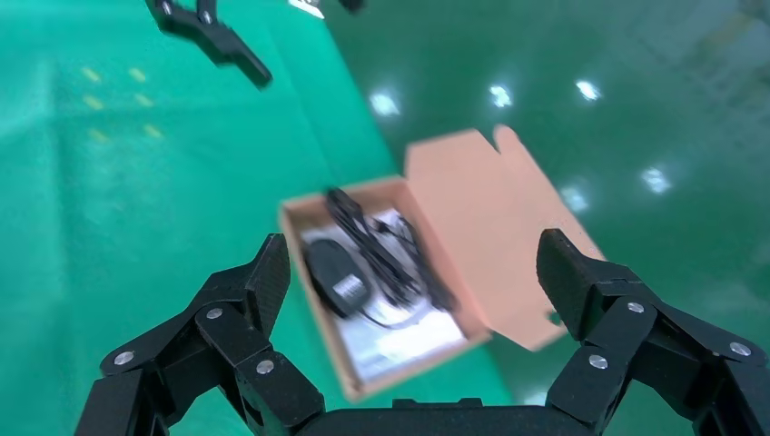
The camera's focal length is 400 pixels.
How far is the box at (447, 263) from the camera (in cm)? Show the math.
True size ≈ 27.2 cm
Endpoints: (406, 156), (479, 343)
Size in the image = sqrt((479 - 406)^2 + (343 - 156)^2) = 201 px
Distance = focal length * true size / size in the image = 400 * 27.2 / 201 = 54.1 cm
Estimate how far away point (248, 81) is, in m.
0.648
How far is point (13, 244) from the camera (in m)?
0.418
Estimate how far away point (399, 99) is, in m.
0.740
